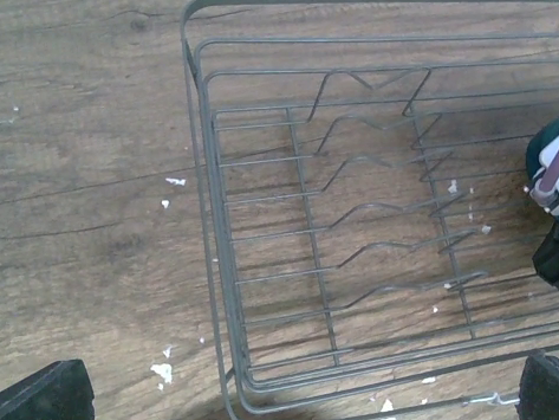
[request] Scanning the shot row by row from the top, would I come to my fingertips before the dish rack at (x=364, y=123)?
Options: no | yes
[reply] no
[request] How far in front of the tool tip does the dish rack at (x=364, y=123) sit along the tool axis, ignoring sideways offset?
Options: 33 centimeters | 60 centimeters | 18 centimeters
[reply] 33 centimeters
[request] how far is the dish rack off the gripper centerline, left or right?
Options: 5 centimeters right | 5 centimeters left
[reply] 5 centimeters right
